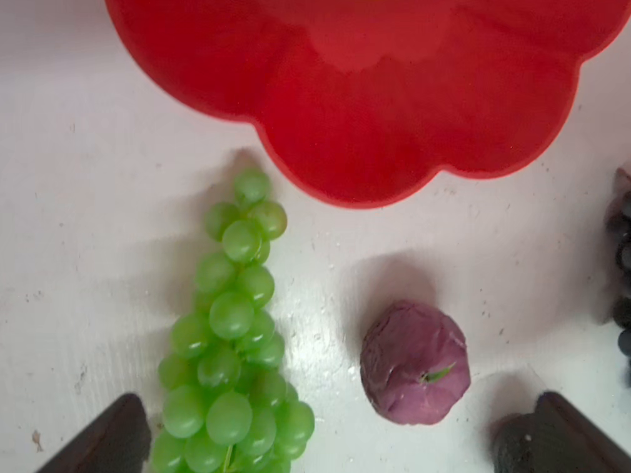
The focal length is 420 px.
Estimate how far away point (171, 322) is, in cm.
21.7
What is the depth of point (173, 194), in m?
0.21
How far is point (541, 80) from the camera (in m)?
0.22
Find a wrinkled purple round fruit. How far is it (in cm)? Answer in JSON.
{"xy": [412, 355], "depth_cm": 20.8}
